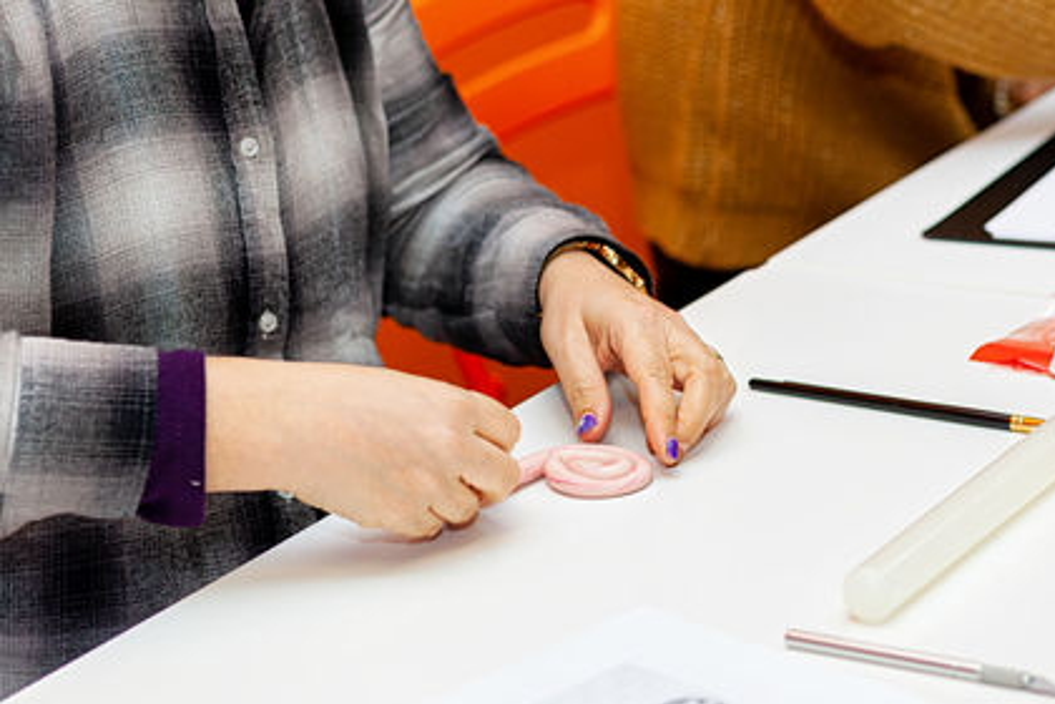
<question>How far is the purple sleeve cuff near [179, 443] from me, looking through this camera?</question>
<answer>Estimated at 137 cm.</answer>
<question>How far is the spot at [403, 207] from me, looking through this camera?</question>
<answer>Estimated at 181 cm.</answer>
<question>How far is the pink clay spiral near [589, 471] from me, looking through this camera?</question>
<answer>Estimated at 150 cm.</answer>
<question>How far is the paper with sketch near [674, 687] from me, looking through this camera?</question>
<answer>Estimated at 127 cm.</answer>
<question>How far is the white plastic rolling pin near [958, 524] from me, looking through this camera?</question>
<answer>Estimated at 137 cm.</answer>
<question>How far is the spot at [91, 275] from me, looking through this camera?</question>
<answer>Estimated at 155 cm.</answer>
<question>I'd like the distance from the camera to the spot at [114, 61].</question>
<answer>It's 155 cm away.</answer>
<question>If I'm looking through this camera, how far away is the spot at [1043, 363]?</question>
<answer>That's 161 cm.</answer>
